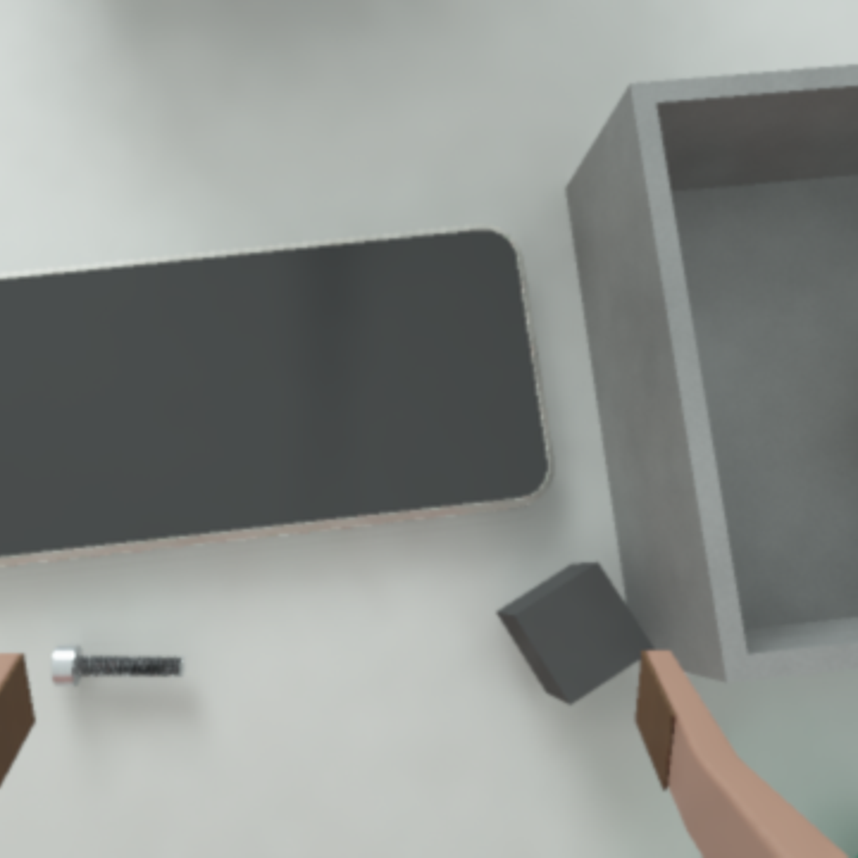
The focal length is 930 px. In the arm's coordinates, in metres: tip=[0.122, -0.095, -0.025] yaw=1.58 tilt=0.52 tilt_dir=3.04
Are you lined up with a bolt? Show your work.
Bolt: pixel (108, 666)
Going straight down, the gripper lands at: (327, 659)
Error right in the picture: about -0.051 m
Error up in the picture: about -0.001 m
Picture right, in the arm's axes = (cos(yaw), sin(yaw)) = (cos(1.58), sin(1.58)) = (-0.009, 1.000)
Picture up, in the arm's axes = (-sin(yaw), cos(yaw)) = (-1.000, -0.009)
Move = error right * picture right + error up * picture up = -0.051 * (-0.009, 1.000) + (-0.001) * (-1.000, -0.009) = (0.001, -0.051) m
Target = tip + move = (0.122, -0.095) + (0.001, -0.051) = (0.123, -0.146) m
Distance to move = sqrt(0.001^2 + (-0.051)^2) = 0.051 m
Lined up (within 0.02 m)? 0.051 >= 0.02, so no
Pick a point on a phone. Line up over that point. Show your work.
Phone: pixel (234, 396)
Going straight down, the gripper lands at: (327, 659)
Error right in the picture: about -0.022 m
Error up in the picture: about 0.062 m
Picture right, in the arm's axes = (cos(yaw), sin(yaw)) = (cos(1.58), sin(1.58)) = (-0.009, 1.000)
Picture up, in the arm's axes = (-sin(yaw), cos(yaw)) = (-1.000, -0.009)
Move = error right * picture right + error up * picture up = -0.022 * (-0.009, 1.000) + 0.062 * (-1.000, -0.009) = (-0.062, -0.023) m
Target = tip + move = (0.122, -0.095) + (-0.062, -0.023) = (0.060, -0.118) m
Distance to move = sqrt((-0.062)^2 + (-0.023)^2) = 0.066 m
Lined up already (within 0.02 m)? 0.066 >= 0.02, so no
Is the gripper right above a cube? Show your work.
Cube: pixel (575, 630)
Going straight down, the gripper lands at: (327, 659)
Error right in the picture: about 0.054 m
Error up in the picture: about 0.008 m
Picture right, in the arm's axes = (cos(yaw), sin(yaw)) = (cos(1.58), sin(1.58)) = (-0.009, 1.000)
Picture up, in the arm's axes = (-sin(yaw), cos(yaw)) = (-1.000, -0.009)
Move = error right * picture right + error up * picture up = 0.054 * (-0.009, 1.000) + 0.008 * (-1.000, -0.009) = (-0.008, 0.054) m
Target = tip + move = (0.122, -0.095) + (-0.008, 0.054) = (0.114, -0.041) m
Distance to move = sqrt((-0.008)^2 + 0.054^2) = 0.055 m
Lined up (within 0.02 m)? 0.055 >= 0.02, so no
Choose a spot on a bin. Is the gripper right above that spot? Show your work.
Bin: pixel (823, 344)
Going straight down, the gripper lands at: (327, 659)
Error right in the picture: about 0.125 m
Error up in the picture: about 0.076 m
Picture right, in the arm's axes = (cos(yaw), sin(yaw)) = (cos(1.58), sin(1.58)) = (-0.009, 1.000)
Picture up, in the arm's axes = (-sin(yaw), cos(yaw)) = (-1.000, -0.009)
Move = error right * picture right + error up * picture up = 0.125 * (-0.009, 1.000) + 0.076 * (-1.000, -0.009) = (-0.077, 0.124) m
Target = tip + move = (0.122, -0.095) + (-0.077, 0.124) = (0.045, 0.029) m
Distance to move = sqrt((-0.077)^2 + 0.124^2) = 0.146 m
Lined up (within 0.02 m)? 0.146 >= 0.02, so no
